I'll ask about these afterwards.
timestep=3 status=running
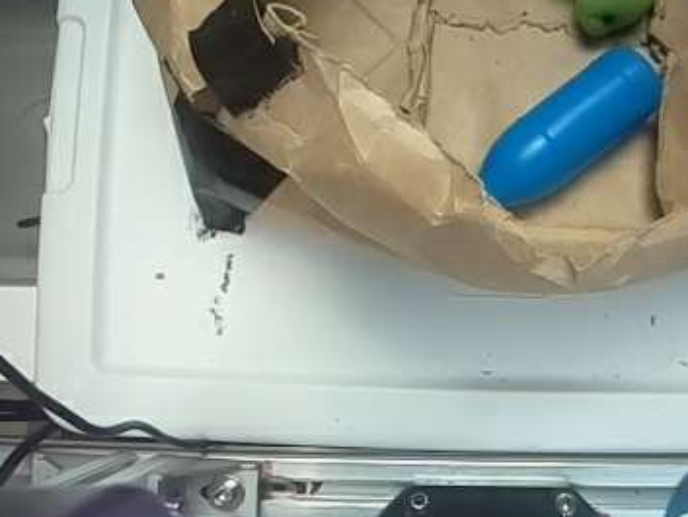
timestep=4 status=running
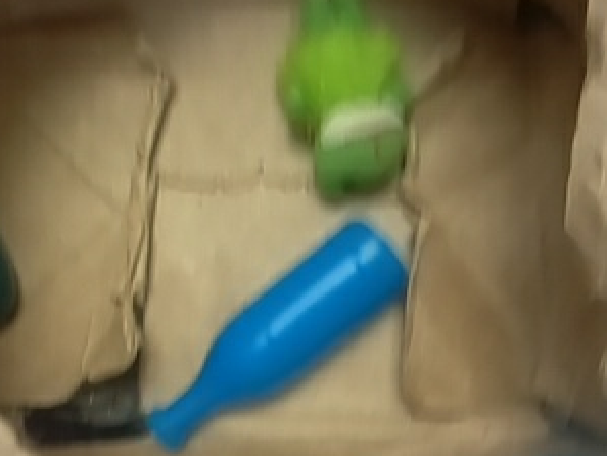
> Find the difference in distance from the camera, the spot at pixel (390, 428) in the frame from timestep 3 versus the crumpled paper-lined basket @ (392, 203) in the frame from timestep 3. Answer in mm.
110
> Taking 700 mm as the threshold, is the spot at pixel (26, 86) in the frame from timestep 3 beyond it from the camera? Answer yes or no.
no
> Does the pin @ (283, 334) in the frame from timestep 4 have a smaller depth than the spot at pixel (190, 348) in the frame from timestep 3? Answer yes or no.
yes
